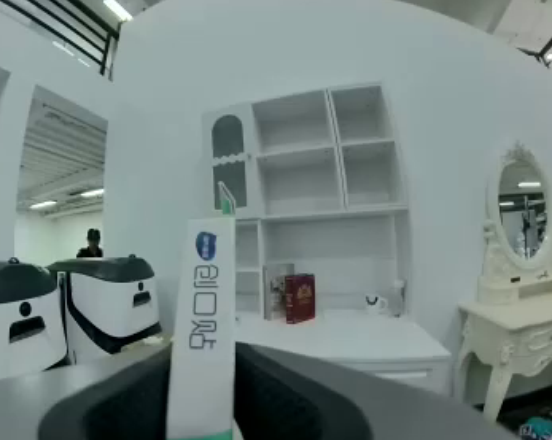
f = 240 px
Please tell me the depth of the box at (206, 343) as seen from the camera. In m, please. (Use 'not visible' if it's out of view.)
0.09 m.
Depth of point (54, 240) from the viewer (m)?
4.54 m.
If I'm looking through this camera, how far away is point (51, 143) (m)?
2.18 m.
